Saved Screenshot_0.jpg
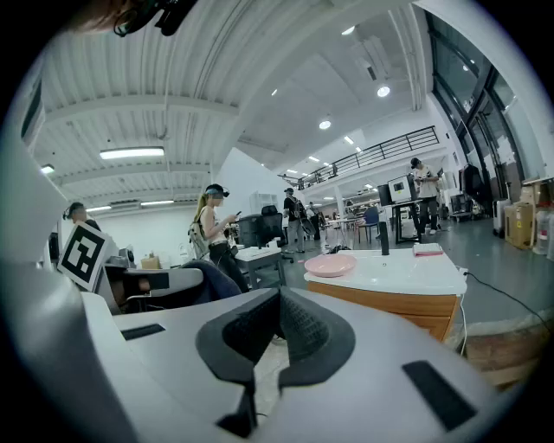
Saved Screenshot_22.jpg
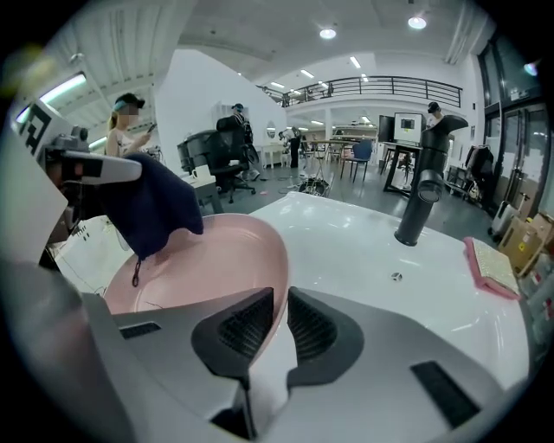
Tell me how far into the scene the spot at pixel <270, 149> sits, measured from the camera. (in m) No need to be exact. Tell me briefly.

3.8 meters from the camera.

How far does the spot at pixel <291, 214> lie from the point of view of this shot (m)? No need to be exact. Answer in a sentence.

That's 0.3 meters.

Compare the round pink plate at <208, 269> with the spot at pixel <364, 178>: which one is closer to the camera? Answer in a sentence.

The round pink plate at <208, 269> is the nearer one.

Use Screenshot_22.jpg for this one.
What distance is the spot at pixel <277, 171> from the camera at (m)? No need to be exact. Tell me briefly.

Around 3.5 meters.

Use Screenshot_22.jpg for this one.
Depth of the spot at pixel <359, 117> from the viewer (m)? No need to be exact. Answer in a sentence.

I'd estimate 3.5 meters.

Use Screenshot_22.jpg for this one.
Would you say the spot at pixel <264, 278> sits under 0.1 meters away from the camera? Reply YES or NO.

NO

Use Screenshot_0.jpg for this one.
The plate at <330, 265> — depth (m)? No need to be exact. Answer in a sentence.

The camera is 0.6 meters from the plate at <330, 265>.

